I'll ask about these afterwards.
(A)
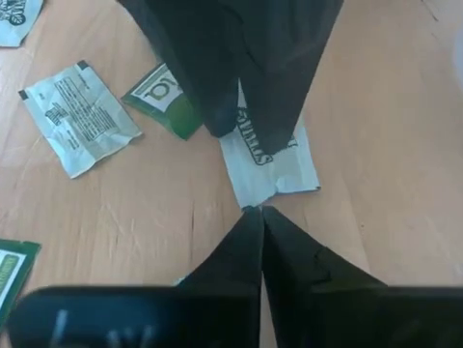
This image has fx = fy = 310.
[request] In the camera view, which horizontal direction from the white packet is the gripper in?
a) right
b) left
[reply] a
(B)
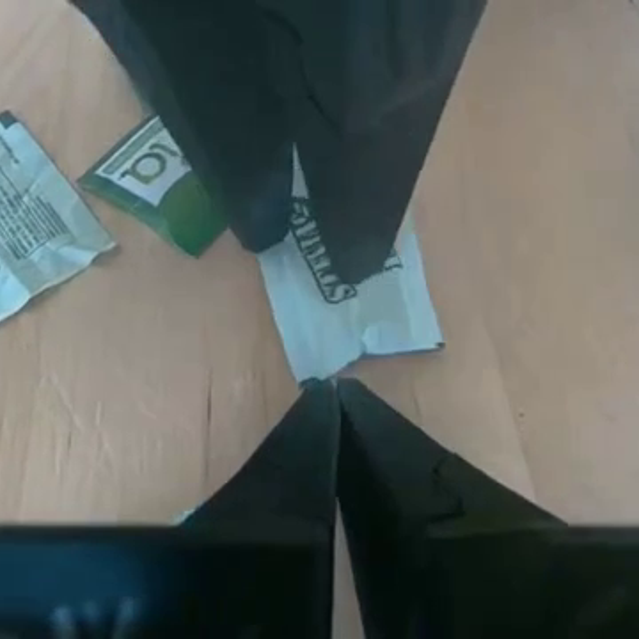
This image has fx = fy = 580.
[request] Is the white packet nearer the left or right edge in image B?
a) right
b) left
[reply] b
